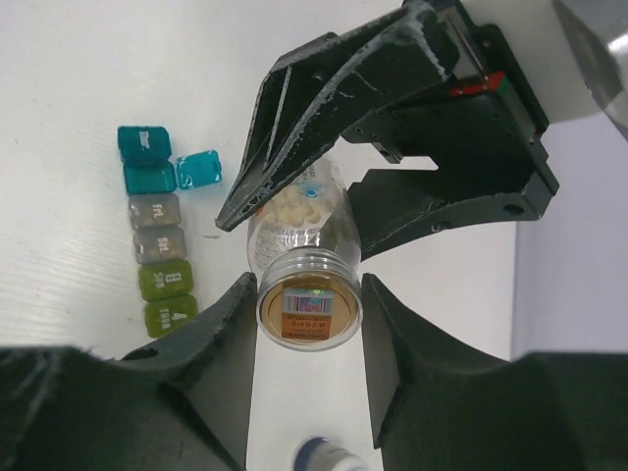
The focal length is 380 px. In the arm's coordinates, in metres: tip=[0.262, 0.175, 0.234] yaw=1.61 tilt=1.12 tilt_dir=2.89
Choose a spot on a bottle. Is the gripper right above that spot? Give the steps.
Bottle: at (304, 237)
Where the gripper would land: (311, 283)
Offset right in the picture ≈ -0.002 m
Offset up in the picture ≈ 0.018 m
Picture right, in the arm's axes = (cos(yaw), sin(yaw)) = (cos(1.61), sin(1.61)) = (-0.039, 0.999)
Picture up, in the arm's axes = (-sin(yaw), cos(yaw)) = (-0.999, -0.039)
Move = offset right · picture right + offset up · picture up = -0.002 · (-0.039, 0.999) + 0.018 · (-0.999, -0.039) = (-0.018, -0.003) m
Goal = tip + move = (0.262, 0.175) + (-0.018, -0.003) = (0.244, 0.172) m
Length of the move = √((-0.018)² + (-0.003)²) = 0.018 m
Lined up (within 0.02 m)? 0.018 < 0.02, so yes
